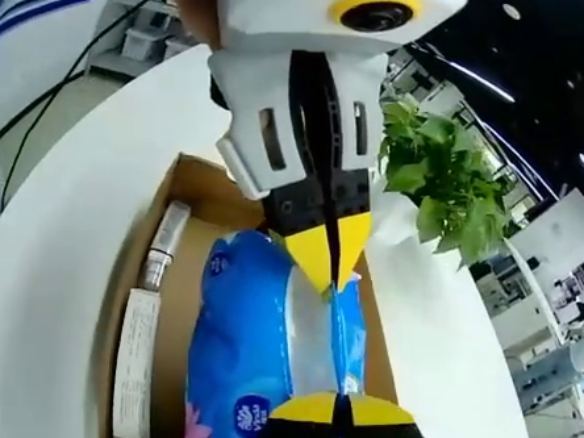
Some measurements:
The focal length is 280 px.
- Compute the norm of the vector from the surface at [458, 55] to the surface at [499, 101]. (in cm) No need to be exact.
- 125 centimetres.
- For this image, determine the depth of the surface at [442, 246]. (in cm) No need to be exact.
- 52 centimetres.
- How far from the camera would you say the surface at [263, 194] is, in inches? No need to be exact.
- 5 inches.
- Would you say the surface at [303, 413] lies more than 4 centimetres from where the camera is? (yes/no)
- Yes.
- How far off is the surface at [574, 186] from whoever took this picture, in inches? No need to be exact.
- 125 inches.
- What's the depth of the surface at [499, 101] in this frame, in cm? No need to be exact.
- 410 centimetres.
